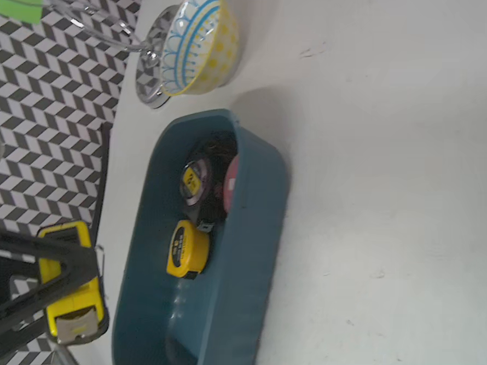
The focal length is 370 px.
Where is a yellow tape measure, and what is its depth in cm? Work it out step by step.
Pixel: (187, 251)
Edges: (184, 277), (194, 224)
Apparent size = sqrt((194 - 184)^2 + (277 - 224)^2) = 54 px
Real size: about 4.8 cm
Depth = focal length * real size / apparent size = 370 * 4.8 / 54 = 32.9 cm
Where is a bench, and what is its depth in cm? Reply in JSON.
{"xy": [411, 144], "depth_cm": 22.6}
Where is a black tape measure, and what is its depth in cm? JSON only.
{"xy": [192, 183], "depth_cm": 34.7}
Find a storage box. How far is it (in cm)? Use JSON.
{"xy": [264, 256], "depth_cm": 28.0}
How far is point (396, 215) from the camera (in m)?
0.23
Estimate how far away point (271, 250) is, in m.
0.29
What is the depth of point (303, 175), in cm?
28.7
